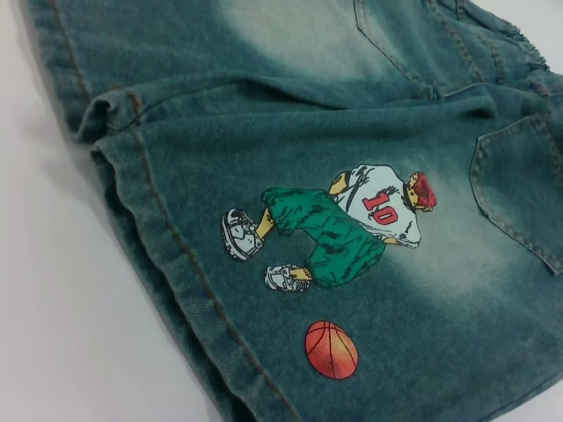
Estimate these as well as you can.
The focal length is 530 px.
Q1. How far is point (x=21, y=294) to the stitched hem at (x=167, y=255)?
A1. Close to 5.6 centimetres.

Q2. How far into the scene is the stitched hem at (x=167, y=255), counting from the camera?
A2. I'd say 22.2 centimetres.

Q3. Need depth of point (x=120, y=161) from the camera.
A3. About 22.7 centimetres from the camera.

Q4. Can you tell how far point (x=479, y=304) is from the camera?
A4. About 31.1 centimetres from the camera.

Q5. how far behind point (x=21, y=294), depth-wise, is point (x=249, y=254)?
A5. Around 5.4 centimetres, I think.

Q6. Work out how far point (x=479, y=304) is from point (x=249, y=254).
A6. Roughly 15.0 centimetres.

